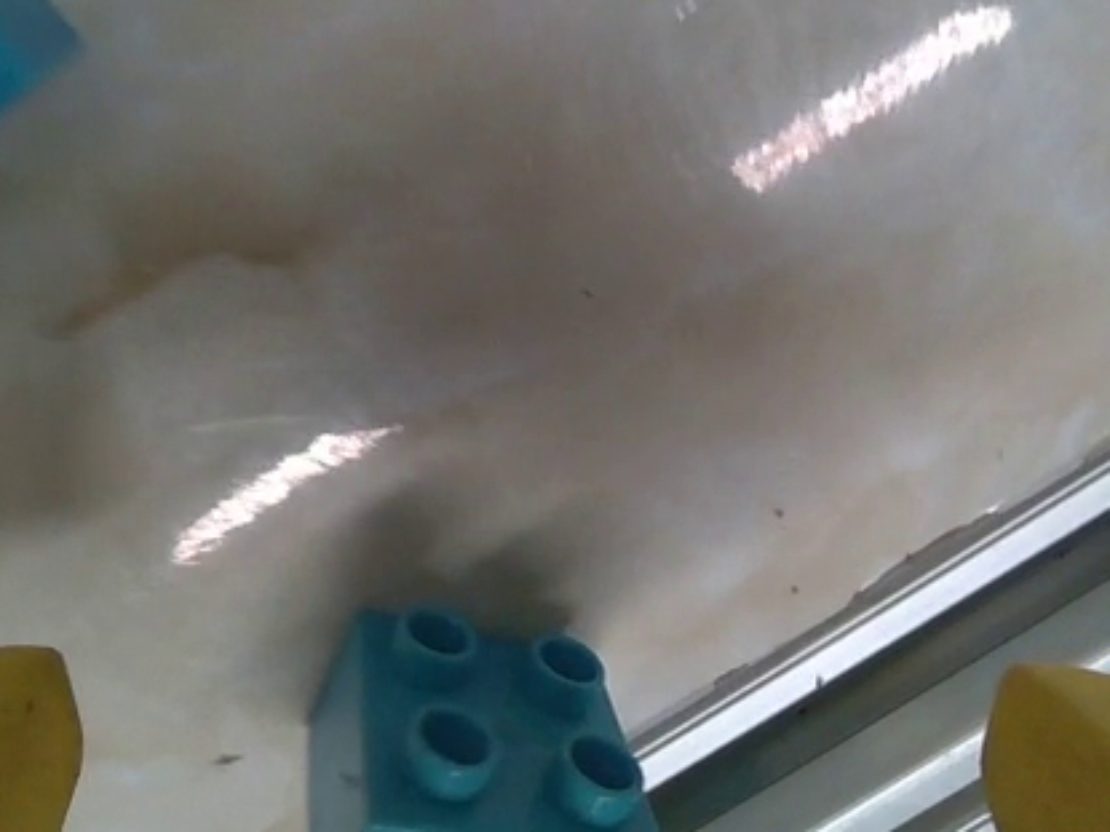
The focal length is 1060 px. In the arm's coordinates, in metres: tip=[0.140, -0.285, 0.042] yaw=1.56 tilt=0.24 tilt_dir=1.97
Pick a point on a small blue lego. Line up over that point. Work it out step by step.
Small blue lego: pixel (485, 798)
Going straight down, the gripper lands at: (477, 531)
Offset right in the image ≈ -0.004 m
Offset up in the image ≈ -0.015 m
Image right, in the arm's axes = (cos(yaw), sin(yaw)) = (cos(1.56), sin(1.56)) = (0.011, 1.000)
Image up, in the arm's axes = (-sin(yaw), cos(yaw)) = (-1.000, 0.011)
Move = offset right × image right + offset up × image up = -0.004 × (0.011, 1.000) + (-0.015) × (-1.000, 0.011) = (0.015, -0.004) m
Target = tip + move = (0.140, -0.285) + (0.015, -0.004) = (0.155, -0.289) m
Length of the move = √(0.015² + (-0.004)²) = 0.016 m
Lined up before moving (within 0.02 m)? 0.016 < 0.02, so yes
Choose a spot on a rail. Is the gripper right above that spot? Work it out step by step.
Rail: pixel (1076, 584)
Going straight down, the gripper lands at: (477, 531)
Offset right in the image ≈ 0.086 m
Offset up in the image ≈ -0.021 m
Image right, in the arm's axes = (cos(yaw), sin(yaw)) = (cos(1.56), sin(1.56)) = (0.011, 1.000)
Image up, in the arm's axes = (-sin(yaw), cos(yaw)) = (-1.000, 0.011)
Move = offset right × image right + offset up × image up = 0.086 × (0.011, 1.000) + (-0.021) × (-1.000, 0.011) = (0.022, 0.086) m
Target = tip + move = (0.140, -0.285) + (0.022, 0.086) = (0.162, -0.199) m
Length of the move = √(0.022² + 0.086²) = 0.089 m
Lined up (within 0.02 m)? 0.089 ≥ 0.02, so no
